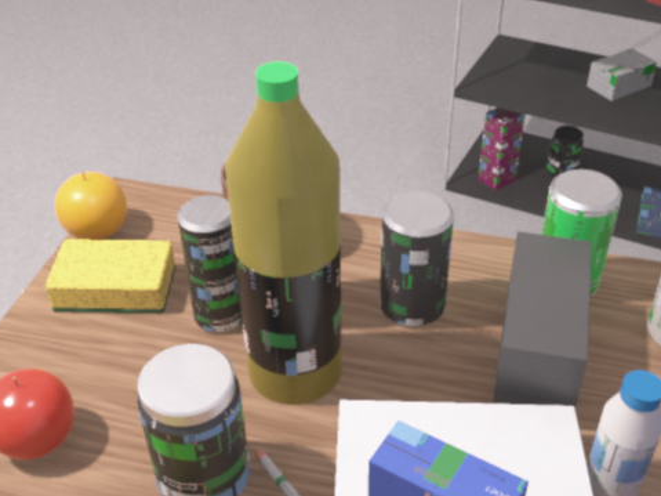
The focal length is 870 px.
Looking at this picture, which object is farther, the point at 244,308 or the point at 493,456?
the point at 244,308

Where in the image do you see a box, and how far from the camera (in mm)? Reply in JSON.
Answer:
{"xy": [545, 322], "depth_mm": 738}

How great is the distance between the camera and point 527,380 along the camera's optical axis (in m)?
0.74

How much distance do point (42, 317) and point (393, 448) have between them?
47.7 centimetres

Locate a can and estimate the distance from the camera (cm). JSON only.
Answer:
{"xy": [416, 257], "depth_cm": 79.9}

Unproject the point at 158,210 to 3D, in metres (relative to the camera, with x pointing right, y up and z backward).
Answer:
(-0.199, 0.043, -1.013)

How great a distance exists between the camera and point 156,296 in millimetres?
865

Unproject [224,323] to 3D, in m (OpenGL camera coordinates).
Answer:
(-0.103, -0.074, -0.849)

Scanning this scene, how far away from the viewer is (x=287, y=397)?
78.3cm

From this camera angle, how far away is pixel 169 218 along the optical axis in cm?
100.1

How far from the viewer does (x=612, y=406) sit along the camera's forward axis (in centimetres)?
66.4

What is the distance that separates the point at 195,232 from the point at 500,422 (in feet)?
1.01

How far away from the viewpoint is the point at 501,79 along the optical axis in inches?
80.21

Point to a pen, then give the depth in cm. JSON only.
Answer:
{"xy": [284, 485], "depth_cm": 71.3}

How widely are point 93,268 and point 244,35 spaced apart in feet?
6.81

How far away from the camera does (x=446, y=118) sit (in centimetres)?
243.3

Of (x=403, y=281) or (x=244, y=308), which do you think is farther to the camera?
(x=403, y=281)

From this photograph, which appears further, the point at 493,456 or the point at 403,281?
the point at 403,281

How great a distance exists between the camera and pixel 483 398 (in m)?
0.79

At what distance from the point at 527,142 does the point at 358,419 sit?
1707mm
